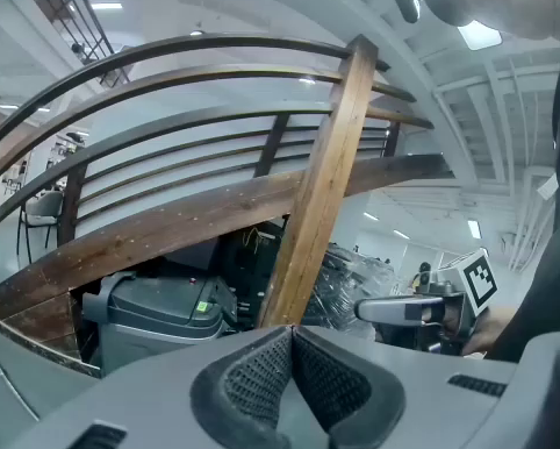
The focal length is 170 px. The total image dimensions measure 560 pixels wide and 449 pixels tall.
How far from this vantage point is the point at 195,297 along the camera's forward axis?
0.704 meters

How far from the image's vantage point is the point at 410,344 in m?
0.162

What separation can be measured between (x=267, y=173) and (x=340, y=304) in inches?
64.80

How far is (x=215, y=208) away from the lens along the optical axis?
0.724m

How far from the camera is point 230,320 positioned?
2.390 feet

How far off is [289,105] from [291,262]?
677 millimetres

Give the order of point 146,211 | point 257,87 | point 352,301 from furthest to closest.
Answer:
point 257,87 > point 352,301 > point 146,211

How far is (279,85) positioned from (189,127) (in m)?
2.383

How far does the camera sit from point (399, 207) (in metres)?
3.501

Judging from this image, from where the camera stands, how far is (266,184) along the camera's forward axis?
794mm

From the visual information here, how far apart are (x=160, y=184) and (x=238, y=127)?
3.780 feet

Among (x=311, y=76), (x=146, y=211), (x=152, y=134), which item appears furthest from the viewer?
(x=311, y=76)

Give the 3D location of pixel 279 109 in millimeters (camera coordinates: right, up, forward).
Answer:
(-7, 483, 677)

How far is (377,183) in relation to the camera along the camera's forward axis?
40.43 inches

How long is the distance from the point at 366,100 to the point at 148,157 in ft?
7.176

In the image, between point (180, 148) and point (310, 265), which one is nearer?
point (310, 265)

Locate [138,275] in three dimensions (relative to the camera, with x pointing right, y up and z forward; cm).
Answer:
(-65.0, -21.8, 66.9)

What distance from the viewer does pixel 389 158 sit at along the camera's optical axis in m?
1.064

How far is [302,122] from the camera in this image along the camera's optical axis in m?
2.253

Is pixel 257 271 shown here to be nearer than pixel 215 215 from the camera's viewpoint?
No

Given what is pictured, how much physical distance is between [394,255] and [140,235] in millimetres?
4598

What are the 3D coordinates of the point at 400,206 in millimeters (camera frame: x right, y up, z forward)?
(2715, 451, 3477)

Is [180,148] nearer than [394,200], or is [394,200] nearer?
[180,148]
